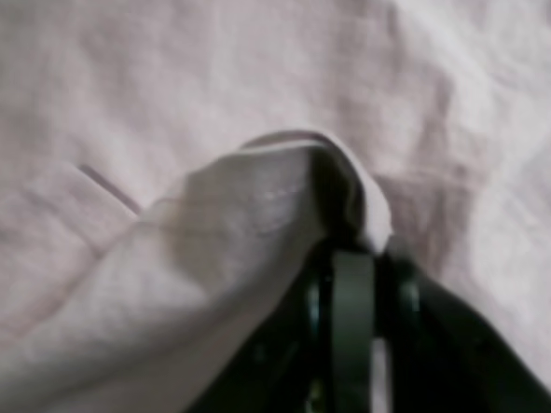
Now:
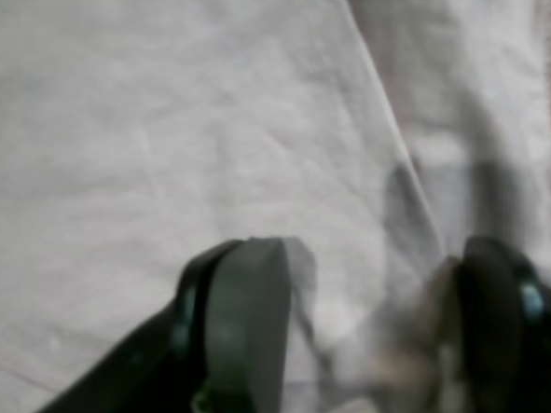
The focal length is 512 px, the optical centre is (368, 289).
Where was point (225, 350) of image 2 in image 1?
moved
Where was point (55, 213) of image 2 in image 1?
out of view
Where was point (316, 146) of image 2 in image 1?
out of view
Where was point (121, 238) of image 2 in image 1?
out of view
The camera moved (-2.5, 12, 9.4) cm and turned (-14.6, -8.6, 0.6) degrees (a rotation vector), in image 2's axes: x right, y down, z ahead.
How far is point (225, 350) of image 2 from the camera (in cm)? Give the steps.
Same point in image 1: it moved, so can't triangulate
Depth by eye ~ 8.2 cm
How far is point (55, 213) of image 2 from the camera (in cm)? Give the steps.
Same point in image 1: out of view, so can't triangulate
Depth by eye ~ 11.5 cm
